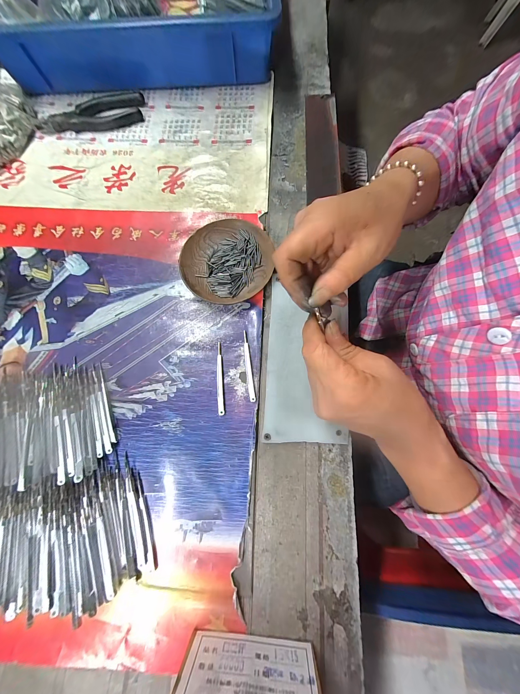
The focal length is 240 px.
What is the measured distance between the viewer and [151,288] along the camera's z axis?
30.8 cm

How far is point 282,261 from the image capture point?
168 mm

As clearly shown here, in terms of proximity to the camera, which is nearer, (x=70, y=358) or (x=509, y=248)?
(x=509, y=248)

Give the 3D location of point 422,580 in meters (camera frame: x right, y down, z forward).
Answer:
(0.257, 0.370, 0.372)

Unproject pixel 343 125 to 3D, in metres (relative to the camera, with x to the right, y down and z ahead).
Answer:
(0.415, -1.102, 1.172)

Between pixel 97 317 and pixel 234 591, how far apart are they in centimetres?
33.5

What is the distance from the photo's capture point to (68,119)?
0.355 metres

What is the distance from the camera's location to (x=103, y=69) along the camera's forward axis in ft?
1.264

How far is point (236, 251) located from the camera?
12.18 inches

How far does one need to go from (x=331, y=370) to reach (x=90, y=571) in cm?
29.5

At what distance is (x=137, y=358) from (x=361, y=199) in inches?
11.00

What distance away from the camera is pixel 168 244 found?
0.323 m

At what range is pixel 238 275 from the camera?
0.988 ft

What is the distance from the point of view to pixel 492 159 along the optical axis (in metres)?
0.221

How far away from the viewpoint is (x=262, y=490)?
0.831 feet

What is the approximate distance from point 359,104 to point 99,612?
1890mm

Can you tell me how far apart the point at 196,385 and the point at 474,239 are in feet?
1.031

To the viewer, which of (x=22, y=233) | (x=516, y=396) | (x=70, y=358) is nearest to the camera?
(x=516, y=396)

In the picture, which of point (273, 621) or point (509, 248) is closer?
point (509, 248)

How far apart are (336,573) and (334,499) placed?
6.5cm

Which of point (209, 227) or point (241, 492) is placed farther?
point (209, 227)

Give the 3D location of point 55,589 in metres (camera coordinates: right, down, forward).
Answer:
(-0.186, 0.220, 0.214)

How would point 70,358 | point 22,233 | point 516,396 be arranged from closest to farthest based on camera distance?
1. point 516,396
2. point 70,358
3. point 22,233
